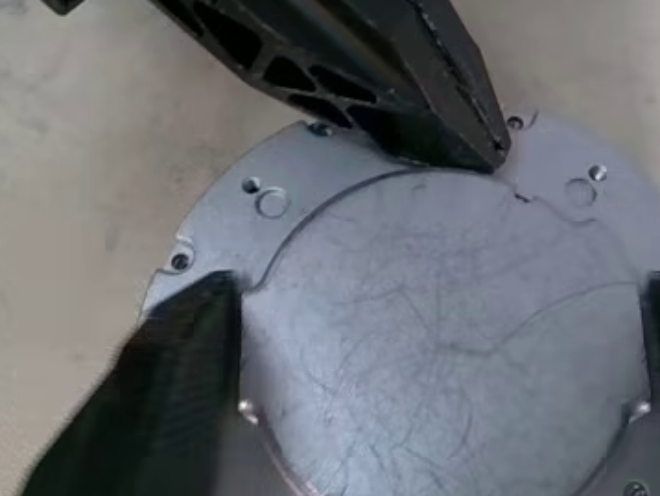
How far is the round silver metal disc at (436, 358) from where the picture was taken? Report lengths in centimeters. Roughly 9.8 cm.
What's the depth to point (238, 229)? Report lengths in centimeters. Point (238, 229) sits about 11.0 cm away.
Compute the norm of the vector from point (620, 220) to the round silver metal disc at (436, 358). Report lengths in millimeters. ~35 mm
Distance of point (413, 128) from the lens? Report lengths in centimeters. Estimated at 11.4 cm.
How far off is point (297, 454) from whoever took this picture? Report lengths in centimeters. It's about 9.6 cm away.
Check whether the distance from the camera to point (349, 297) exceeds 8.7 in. no
